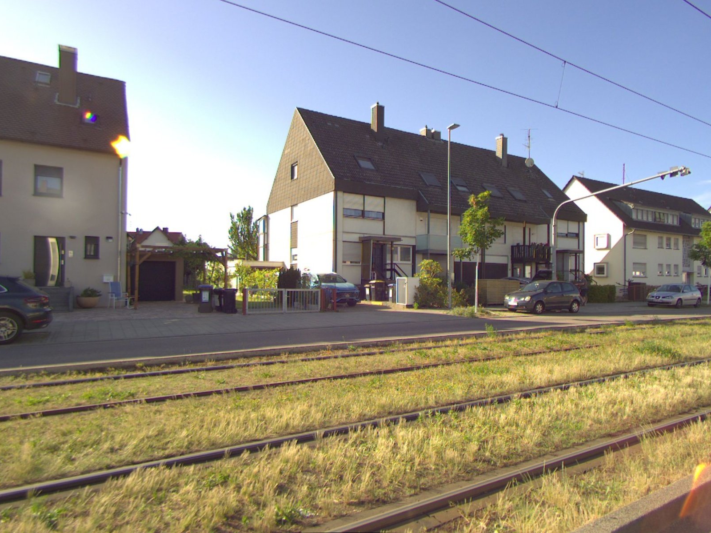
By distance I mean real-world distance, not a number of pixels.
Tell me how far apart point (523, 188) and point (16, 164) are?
32737 millimetres

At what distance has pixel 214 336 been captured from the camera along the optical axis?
10611 millimetres

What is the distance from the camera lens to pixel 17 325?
32.3 feet

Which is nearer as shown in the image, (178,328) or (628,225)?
(178,328)

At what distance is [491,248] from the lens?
31966mm

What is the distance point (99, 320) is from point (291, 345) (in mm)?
7873

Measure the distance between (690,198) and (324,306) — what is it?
5912 cm

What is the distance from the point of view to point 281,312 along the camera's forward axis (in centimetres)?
1649

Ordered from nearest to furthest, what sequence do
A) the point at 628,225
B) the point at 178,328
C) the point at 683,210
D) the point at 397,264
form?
the point at 178,328 < the point at 397,264 < the point at 628,225 < the point at 683,210

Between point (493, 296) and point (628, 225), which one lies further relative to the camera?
point (628, 225)

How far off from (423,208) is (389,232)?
3068mm

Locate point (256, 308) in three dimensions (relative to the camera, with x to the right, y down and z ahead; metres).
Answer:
(-3.80, 1.57, 16.70)

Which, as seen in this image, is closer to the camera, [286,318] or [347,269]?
[286,318]

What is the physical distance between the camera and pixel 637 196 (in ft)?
157

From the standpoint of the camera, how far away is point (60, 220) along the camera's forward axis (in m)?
18.2

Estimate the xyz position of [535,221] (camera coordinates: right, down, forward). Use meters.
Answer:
(14.16, -3.38, 34.59)

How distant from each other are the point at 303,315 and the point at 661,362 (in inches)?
422

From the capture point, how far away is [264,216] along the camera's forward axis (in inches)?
1359

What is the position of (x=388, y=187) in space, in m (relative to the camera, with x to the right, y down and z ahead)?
(2.03, -4.68, 26.99)

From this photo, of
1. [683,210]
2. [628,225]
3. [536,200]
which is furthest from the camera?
[683,210]

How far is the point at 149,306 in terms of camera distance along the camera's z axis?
17.7 meters

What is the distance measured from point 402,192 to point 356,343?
63.9 feet

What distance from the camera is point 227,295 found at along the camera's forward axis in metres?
16.9
